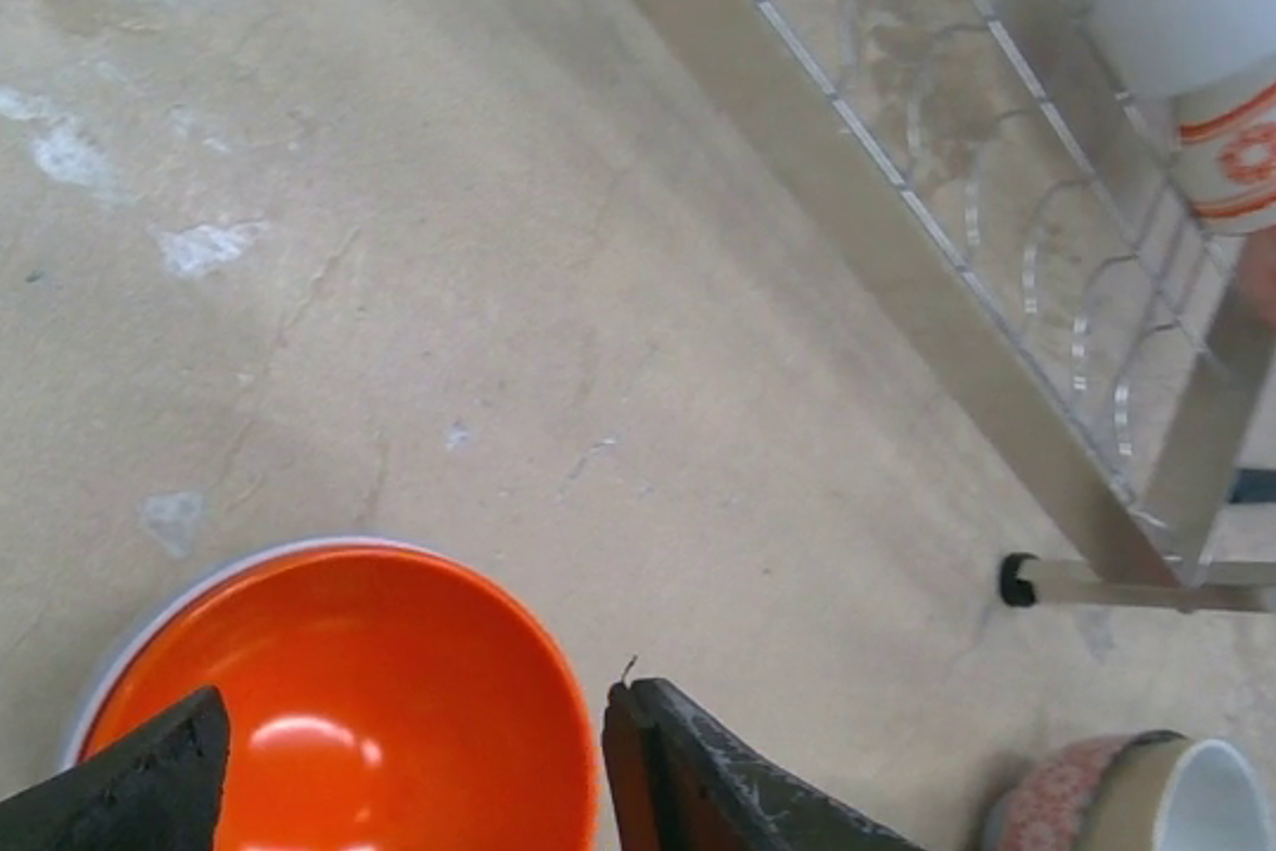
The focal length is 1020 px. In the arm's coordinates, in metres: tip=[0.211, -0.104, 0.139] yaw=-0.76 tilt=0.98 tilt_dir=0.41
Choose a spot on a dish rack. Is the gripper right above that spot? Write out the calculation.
Dish rack: at (904, 69)
Going straight down, the gripper lands at: (261, 656)
Gap right in the picture ≈ 0.268 m
Gap up in the picture ≈ 0.213 m
Picture right, in the arm's axes = (cos(yaw), sin(yaw)) = (cos(-0.76), sin(-0.76)) = (0.725, -0.689)
Picture up, in the arm's axes = (-sin(yaw), cos(yaw)) = (0.689, 0.725)
Move = gap right × picture right + gap up × picture up = 0.268 × (0.725, -0.689) + 0.213 × (0.689, 0.725) = (0.341, -0.030) m
Goal = tip + move = (0.211, -0.104) + (0.341, -0.030) = (0.552, -0.134) m
Distance to move = √(0.341² + (-0.030)²) = 0.342 m
Lined up (within 0.02 m)? 0.342 ≥ 0.02, so no
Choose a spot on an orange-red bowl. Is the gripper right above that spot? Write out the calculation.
Orange-red bowl: at (409, 781)
Going straight down, the gripper lands at: (261, 656)
Gap right in the picture ≈ 0.040 m
Gap up in the picture ≈ -0.032 m
Picture right, in the arm's axes = (cos(yaw), sin(yaw)) = (cos(-0.76), sin(-0.76)) = (0.725, -0.689)
Picture up, in the arm's axes = (-sin(yaw), cos(yaw)) = (0.689, 0.725)
Move = gap right × picture right + gap up × picture up = 0.040 × (0.725, -0.689) + (-0.032) × (0.689, 0.725) = (0.007, -0.051) m
Goal = tip + move = (0.211, -0.104) + (0.007, -0.051) = (0.218, -0.155) m
Distance to move = √(0.007² + (-0.051)²) = 0.051 m
Lined up (within 0.02 m)? 0.051 ≥ 0.02, so no
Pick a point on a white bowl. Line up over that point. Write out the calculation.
White bowl: at (1196, 10)
Going straight down, the gripper lands at: (261, 656)
Gap right in the picture ≈ 0.308 m
Gap up in the picture ≈ 0.209 m
Picture right, in the arm's axes = (cos(yaw), sin(yaw)) = (cos(-0.76), sin(-0.76)) = (0.725, -0.689)
Picture up, in the arm's axes = (-sin(yaw), cos(yaw)) = (0.689, 0.725)
Move = gap right × picture right + gap up × picture up = 0.308 × (0.725, -0.689) + 0.209 × (0.689, 0.725) = (0.367, -0.061) m
Goal = tip + move = (0.211, -0.104) + (0.367, -0.061) = (0.578, -0.165) m
Distance to move = √(0.367² + (-0.061)²) = 0.372 m
Lined up to begin with (within 0.02 m)? 0.372 ≥ 0.02, so no
